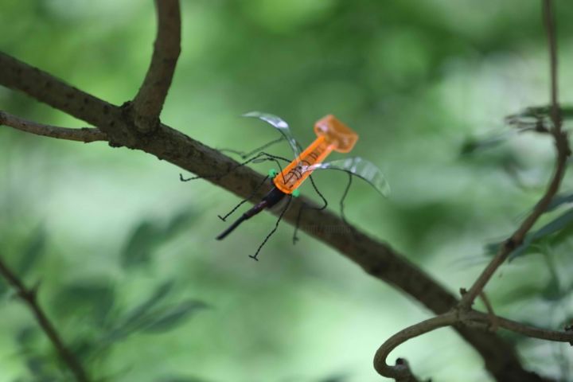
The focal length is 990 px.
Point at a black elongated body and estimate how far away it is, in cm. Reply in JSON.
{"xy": [255, 210], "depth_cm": 61.3}
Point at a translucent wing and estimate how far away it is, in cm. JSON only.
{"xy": [358, 171], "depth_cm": 57.6}
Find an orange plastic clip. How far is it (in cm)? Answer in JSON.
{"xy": [317, 152], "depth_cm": 64.8}
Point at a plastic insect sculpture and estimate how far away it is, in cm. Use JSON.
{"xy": [305, 167], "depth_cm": 62.3}
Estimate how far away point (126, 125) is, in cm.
57.7
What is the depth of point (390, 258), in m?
0.779
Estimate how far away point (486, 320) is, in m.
0.622
